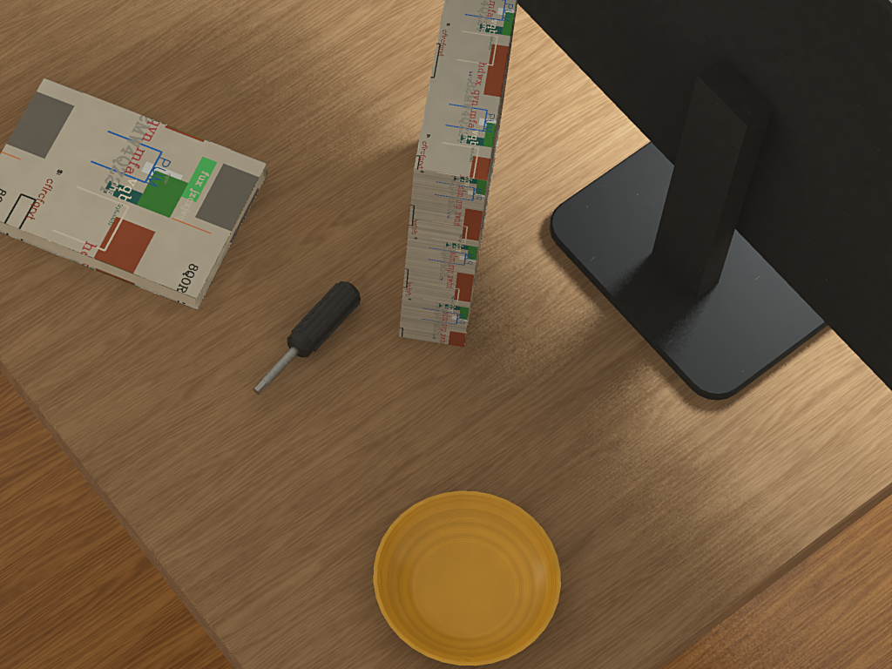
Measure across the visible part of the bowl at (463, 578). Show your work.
Actual size ≈ 14.3 cm
Edge pixels: (374, 578), (560, 578)
Size in pixels = 560 − 374 = 186 px
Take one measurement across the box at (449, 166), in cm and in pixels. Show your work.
Actual size ≈ 5.6 cm
Edge pixels: (416, 161), (492, 174)
Size in pixels = √((492 − 416)² + (174 − 161)²) = 77 px
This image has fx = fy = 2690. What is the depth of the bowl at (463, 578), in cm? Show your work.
Depth = focal length × actual size / size in pixels = 2690 × 14.3 / 186 = 206.8 cm
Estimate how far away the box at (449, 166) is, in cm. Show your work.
Depth = focal length × actual size / size in pixels = 2690 × 5.6 / 77 = 195.6 cm
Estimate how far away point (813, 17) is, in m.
1.864
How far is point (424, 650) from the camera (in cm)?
204.0
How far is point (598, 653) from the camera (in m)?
2.075
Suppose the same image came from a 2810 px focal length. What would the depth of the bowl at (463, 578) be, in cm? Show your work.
Depth = focal length × actual size / size in pixels = 2810 × 14.3 / 186 = 216.0 cm
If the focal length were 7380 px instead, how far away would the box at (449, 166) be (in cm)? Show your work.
Depth = focal length × actual size / size in pixels = 7380 × 5.6 / 77 = 536.7 cm
